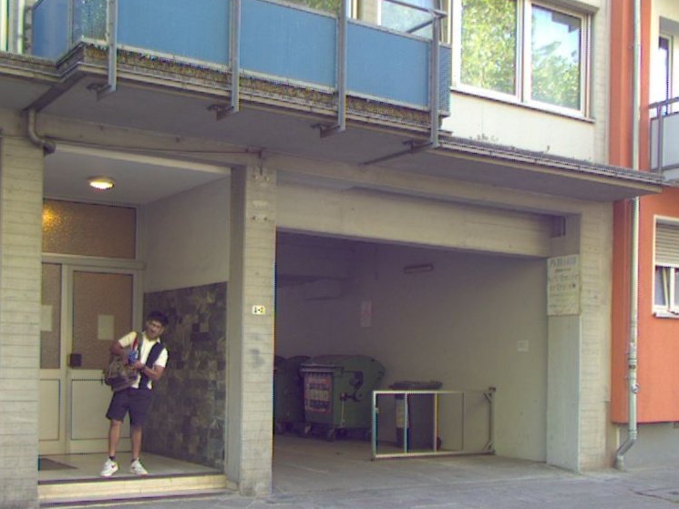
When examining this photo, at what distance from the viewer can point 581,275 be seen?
12661mm

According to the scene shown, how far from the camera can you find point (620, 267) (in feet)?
42.1

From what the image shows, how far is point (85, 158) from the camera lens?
30.2ft

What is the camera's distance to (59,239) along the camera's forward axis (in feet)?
35.4

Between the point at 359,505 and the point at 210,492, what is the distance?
1.50m

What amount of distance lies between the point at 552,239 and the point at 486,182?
5.82 ft

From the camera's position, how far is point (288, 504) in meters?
8.61

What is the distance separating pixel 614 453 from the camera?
41.4 feet

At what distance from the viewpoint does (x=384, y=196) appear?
11.4 metres

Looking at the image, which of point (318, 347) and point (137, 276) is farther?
point (318, 347)

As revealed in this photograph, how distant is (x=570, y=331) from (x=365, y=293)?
4686 mm

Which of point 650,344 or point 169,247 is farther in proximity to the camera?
point 650,344

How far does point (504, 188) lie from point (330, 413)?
5.24 m

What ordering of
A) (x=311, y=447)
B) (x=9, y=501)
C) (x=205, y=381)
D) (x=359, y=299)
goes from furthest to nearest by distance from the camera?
(x=359, y=299) → (x=311, y=447) → (x=205, y=381) → (x=9, y=501)

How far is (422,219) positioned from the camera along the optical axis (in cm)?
1171

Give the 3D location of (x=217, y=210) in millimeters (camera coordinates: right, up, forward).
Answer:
(-1343, 457, 9754)

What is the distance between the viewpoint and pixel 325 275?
1710 cm

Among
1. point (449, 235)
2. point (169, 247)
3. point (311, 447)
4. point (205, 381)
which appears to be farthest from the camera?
point (311, 447)

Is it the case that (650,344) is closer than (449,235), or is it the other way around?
(449,235)

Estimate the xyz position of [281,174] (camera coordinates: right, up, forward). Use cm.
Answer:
(-68, 87, 1042)

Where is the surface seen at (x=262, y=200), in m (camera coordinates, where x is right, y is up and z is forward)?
(-0.84, 0.55, 9.65)

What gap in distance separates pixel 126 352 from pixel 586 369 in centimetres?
674

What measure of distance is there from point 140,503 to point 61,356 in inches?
120
